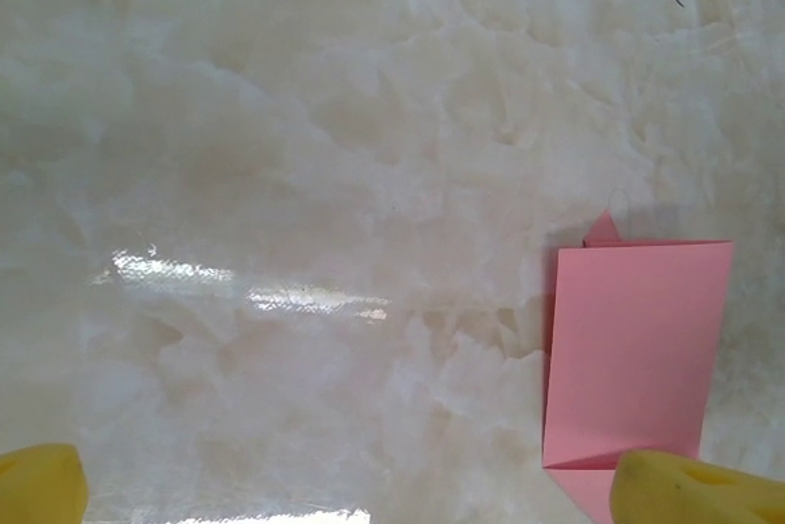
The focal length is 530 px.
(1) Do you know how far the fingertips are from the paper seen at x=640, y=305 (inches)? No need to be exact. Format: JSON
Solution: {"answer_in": 7}
